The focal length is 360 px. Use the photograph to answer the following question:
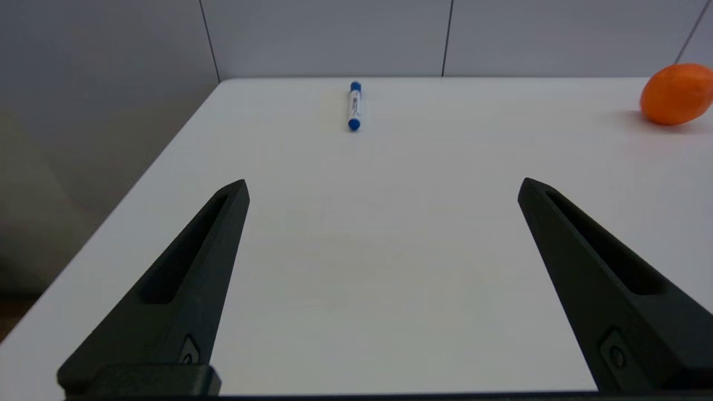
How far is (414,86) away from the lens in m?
0.606

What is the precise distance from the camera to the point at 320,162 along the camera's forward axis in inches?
16.36

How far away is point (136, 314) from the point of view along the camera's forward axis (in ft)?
0.229

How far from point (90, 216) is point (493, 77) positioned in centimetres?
94.1

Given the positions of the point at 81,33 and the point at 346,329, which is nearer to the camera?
the point at 346,329

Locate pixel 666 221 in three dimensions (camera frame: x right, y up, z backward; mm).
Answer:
(285, -16, -333)

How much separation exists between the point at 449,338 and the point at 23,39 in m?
0.803

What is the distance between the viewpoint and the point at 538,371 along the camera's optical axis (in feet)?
0.730

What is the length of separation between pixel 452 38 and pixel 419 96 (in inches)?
5.24

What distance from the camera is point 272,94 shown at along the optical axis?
58.2cm

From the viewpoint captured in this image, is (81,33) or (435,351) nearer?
(435,351)

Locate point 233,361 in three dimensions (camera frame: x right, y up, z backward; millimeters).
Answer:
(-82, -100, -229)

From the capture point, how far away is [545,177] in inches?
15.36

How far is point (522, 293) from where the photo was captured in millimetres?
270

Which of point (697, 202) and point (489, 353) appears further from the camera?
point (697, 202)

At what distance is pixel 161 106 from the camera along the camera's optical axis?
675 millimetres
